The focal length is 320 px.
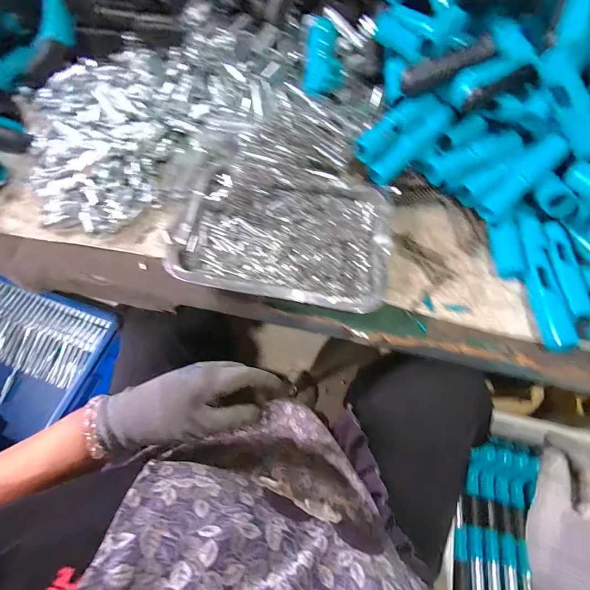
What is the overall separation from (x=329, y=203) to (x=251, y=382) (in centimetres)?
24.9

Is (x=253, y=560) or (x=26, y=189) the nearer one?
(x=253, y=560)

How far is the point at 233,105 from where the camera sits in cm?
45.6

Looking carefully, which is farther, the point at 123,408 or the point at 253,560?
the point at 123,408

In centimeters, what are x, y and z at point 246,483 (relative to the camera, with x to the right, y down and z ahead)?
(-3.8, 14.8, 24.8)

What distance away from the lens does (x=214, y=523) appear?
20.2 centimetres

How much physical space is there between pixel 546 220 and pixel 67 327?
32.60 inches

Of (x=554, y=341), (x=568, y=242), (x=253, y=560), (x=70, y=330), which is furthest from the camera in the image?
(x=70, y=330)

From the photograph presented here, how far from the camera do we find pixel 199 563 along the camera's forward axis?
0.179 metres

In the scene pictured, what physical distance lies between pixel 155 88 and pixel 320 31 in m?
0.257

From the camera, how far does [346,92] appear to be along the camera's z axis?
1.529ft

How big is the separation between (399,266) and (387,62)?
28.6cm

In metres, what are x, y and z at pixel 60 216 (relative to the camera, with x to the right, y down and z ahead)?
(-0.294, -0.099, 0.400)

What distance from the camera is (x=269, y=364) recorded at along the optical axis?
91.5 cm

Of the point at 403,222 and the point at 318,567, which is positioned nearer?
the point at 318,567

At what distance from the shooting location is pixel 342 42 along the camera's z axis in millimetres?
478

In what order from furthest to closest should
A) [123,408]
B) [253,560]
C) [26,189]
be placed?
[26,189]
[123,408]
[253,560]

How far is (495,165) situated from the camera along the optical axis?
1.289 ft

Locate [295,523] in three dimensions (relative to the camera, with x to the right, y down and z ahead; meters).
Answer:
(0.000, 0.163, 0.224)

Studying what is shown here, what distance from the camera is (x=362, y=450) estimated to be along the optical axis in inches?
16.41

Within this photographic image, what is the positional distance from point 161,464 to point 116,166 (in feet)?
1.190

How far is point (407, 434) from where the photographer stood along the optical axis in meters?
0.453

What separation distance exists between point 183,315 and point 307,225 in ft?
0.794
